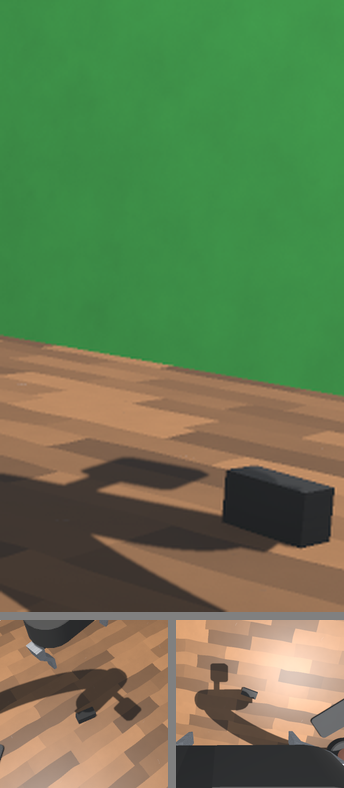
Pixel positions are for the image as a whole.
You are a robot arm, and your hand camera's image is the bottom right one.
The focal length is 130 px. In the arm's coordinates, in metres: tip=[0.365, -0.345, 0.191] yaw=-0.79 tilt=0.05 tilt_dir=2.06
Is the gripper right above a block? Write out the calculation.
Block: at (249, 693)
Spot straight below the gripper: (252, 697)
Offset right in the image ≈ -0.009 m
Offset up in the image ≈ 0.011 m
Image right, in the arm's axes = (cos(yaw), sin(yaw)) = (cos(-0.79), sin(-0.79)) = (0.704, -0.710)
Image up, in the arm's axes = (-sin(yaw), cos(yaw)) = (0.710, 0.704)
Move = offset right * image right + offset up * image up = -0.009 * (0.704, -0.710) + 0.011 * (0.710, 0.704) = (0.001, 0.014) m
Goal = tip + move = (0.365, -0.345) + (0.001, 0.014) = (0.366, -0.331) m
Length of the move = sqrt(0.001^2 + 0.014^2) = 0.014 m
Lined up (within 0.02 m)? 0.014 < 0.02, so yes
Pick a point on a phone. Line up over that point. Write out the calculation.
Phone: at (339, 715)
Spot straight below the gripper: (252, 697)
Offset right in the image ≈ 0.246 m
Offset up in the image ≈ -0.055 m
Image right, in the arm's axes = (cos(yaw), sin(yaw)) = (cos(-0.79), sin(-0.79)) = (0.704, -0.710)
Image up, in the arm's axes = (-sin(yaw), cos(yaw)) = (0.710, 0.704)
Move = offset right * image right + offset up * image up = 0.246 * (0.704, -0.710) + (-0.055) * (0.710, 0.704) = (0.134, -0.213) m
Goal = tip + move = (0.365, -0.345) + (0.134, -0.213) = (0.499, -0.558) m
Length of the move = sqrt(0.134^2 + (-0.213)^2) = 0.252 m
Lined up before moving (within 0.02 m)? 0.252 >= 0.02, so no
